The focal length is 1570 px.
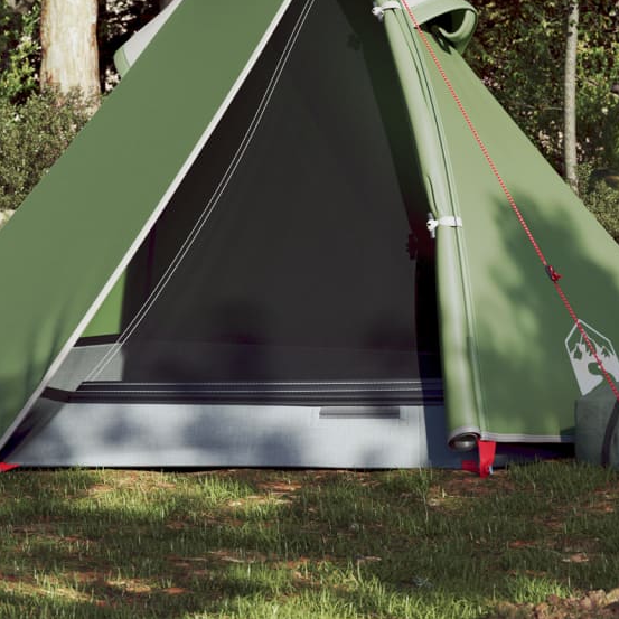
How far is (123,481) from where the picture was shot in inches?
235

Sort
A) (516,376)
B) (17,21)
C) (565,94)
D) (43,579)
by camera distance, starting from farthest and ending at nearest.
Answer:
(17,21) → (565,94) → (516,376) → (43,579)

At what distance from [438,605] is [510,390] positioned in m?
2.18

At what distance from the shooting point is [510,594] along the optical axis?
4219mm

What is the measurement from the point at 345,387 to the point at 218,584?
2.21 metres

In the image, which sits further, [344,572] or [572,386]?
[572,386]

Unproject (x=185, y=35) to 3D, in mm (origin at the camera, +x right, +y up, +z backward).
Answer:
(-543, 1198, -6817)

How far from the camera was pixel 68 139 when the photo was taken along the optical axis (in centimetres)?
1302

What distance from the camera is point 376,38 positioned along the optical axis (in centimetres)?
667

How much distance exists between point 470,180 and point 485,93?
0.83 m

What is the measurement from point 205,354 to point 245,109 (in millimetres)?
1113

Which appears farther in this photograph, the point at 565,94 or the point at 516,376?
the point at 565,94

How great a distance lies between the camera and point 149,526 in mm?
5157

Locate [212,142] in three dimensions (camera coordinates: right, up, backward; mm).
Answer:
(-437, 748, -7013)

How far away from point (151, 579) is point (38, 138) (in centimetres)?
899

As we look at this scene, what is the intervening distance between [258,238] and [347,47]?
3.08ft

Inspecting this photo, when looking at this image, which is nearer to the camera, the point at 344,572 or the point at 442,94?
the point at 344,572

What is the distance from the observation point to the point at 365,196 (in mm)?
6885

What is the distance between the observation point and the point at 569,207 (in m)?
6.89

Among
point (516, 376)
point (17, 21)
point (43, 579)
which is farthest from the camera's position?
point (17, 21)

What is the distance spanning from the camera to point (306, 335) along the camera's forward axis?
6819mm

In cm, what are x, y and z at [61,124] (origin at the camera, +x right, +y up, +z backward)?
(-210, 156, -1321)

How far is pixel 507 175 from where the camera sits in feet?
21.9
